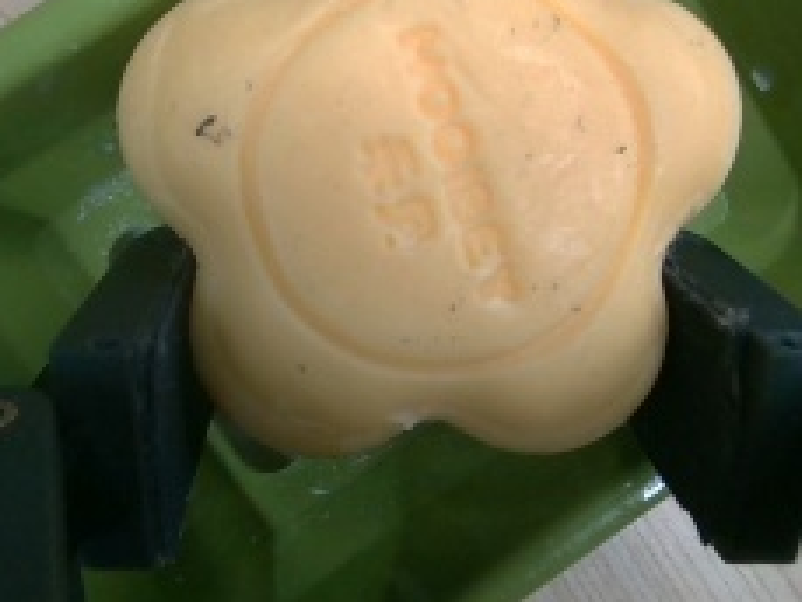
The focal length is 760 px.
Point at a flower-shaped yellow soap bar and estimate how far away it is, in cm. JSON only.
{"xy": [429, 120], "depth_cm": 6.0}
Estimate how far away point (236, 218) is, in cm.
6.3
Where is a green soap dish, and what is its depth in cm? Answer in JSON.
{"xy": [358, 558], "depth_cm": 10.6}
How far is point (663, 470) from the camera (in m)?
0.084
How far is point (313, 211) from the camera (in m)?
0.062
